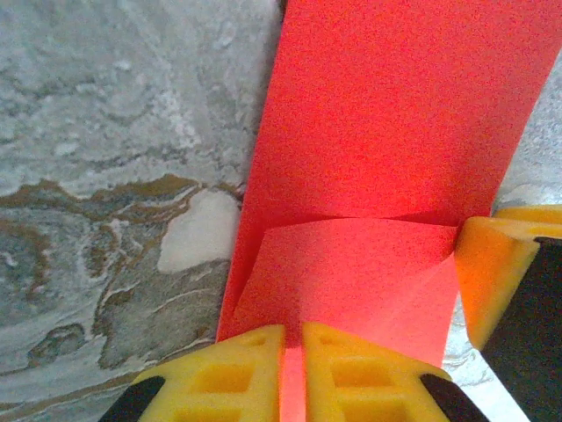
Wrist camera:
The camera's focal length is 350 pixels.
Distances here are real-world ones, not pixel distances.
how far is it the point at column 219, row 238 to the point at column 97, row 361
Approx. 3.4 centimeters
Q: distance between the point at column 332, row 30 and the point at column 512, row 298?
Approx. 7.6 centimeters
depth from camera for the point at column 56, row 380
Approx. 6.5 centimeters
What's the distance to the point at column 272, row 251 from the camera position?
Approx. 8.0 centimeters
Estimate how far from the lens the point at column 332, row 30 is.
Approx. 6.7 centimeters
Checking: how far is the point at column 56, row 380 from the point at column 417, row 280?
Approx. 10.0 centimeters
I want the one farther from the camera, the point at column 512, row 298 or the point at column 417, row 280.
The point at column 417, row 280
